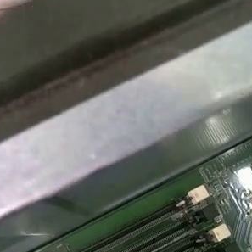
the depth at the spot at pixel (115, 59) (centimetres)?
3.5 cm
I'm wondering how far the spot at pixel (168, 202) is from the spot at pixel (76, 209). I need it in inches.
2.4 in
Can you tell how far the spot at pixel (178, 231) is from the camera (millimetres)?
170 mm
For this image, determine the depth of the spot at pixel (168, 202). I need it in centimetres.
17.6 cm
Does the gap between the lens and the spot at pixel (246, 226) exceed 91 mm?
yep
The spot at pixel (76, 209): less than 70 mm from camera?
nope
